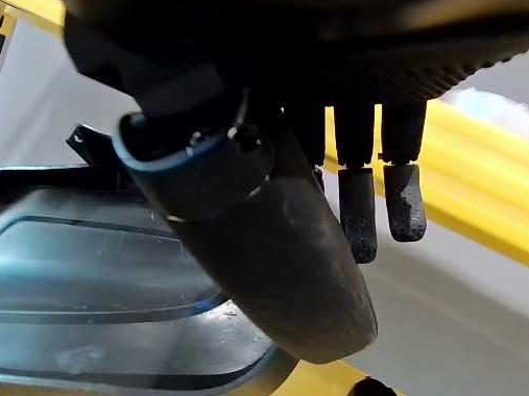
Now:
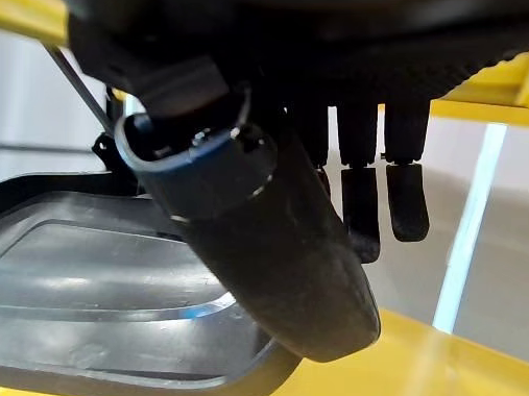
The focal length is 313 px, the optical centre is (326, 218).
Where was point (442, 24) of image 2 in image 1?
on the gripper
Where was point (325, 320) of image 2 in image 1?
on the gripper
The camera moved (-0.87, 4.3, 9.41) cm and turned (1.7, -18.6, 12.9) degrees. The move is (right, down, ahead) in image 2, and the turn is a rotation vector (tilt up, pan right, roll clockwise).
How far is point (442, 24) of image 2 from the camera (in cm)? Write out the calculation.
In image 1: it moves with the camera, so can't triangulate
Depth by eye ≈ 5.2 cm
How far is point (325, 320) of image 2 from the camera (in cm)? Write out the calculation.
In image 1: it moves with the camera, so can't triangulate
Depth by eye ≈ 9.3 cm
